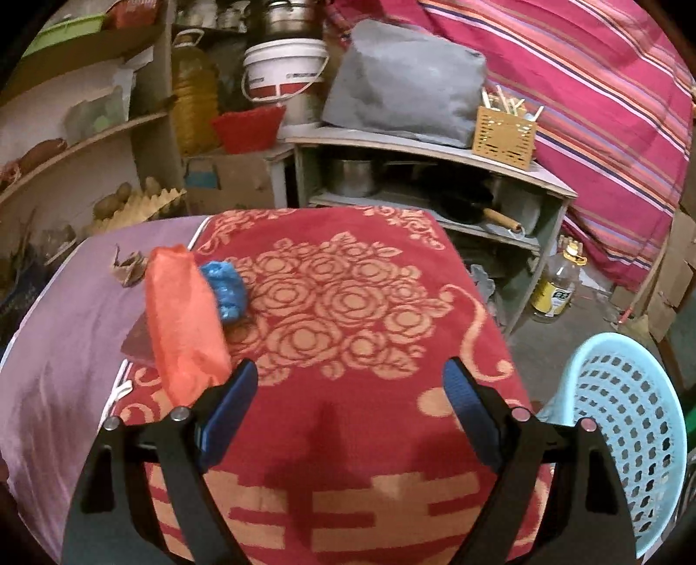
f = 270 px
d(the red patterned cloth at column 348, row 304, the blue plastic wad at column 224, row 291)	10.9 cm
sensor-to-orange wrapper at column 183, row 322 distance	17.8 cm
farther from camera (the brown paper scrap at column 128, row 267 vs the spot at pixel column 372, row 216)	The spot at pixel column 372, row 216
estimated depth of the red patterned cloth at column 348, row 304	24.2 cm
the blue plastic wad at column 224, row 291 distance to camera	20.2 cm
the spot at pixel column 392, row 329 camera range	21.9 cm
